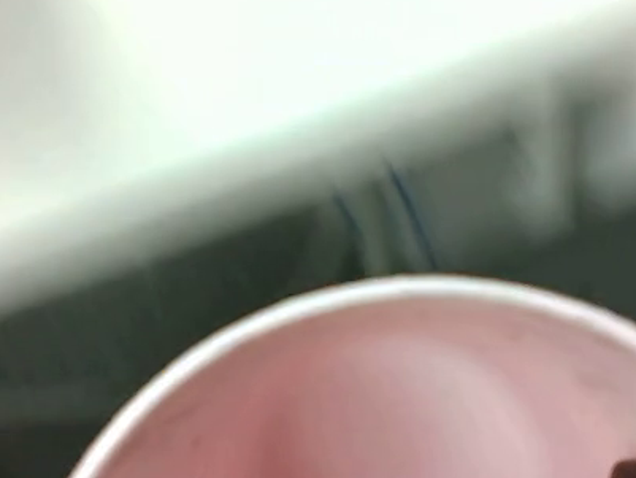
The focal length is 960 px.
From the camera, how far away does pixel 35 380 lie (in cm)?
56.9

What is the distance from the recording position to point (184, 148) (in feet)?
1.778

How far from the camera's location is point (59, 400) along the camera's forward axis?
1.846ft

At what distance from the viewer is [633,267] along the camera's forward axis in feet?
1.563

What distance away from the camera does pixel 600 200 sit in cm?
51.8

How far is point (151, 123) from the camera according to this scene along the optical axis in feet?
1.807

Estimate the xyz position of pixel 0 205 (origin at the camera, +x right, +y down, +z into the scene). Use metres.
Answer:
(-0.186, -0.019, 0.562)

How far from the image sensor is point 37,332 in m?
0.578

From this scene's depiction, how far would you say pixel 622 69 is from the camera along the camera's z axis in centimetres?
50.5

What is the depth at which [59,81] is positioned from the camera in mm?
570
